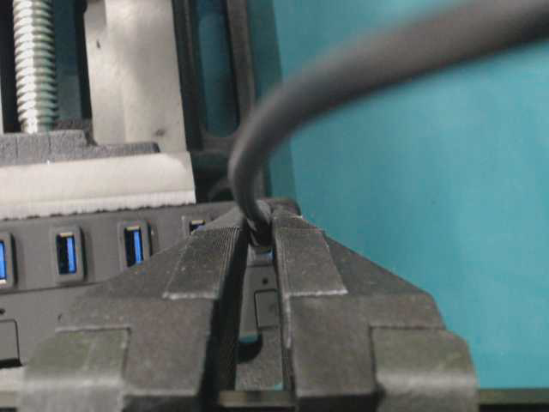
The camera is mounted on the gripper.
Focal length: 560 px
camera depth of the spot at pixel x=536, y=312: 10.1 inches
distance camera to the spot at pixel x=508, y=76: 10.3 inches
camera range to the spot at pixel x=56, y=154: 7.3 inches
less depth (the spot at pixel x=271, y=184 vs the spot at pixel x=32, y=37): the spot at pixel x=32, y=37
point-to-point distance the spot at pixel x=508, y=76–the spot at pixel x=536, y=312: 4.4 inches
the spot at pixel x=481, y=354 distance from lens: 9.9 inches
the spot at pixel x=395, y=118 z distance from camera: 10.0 inches
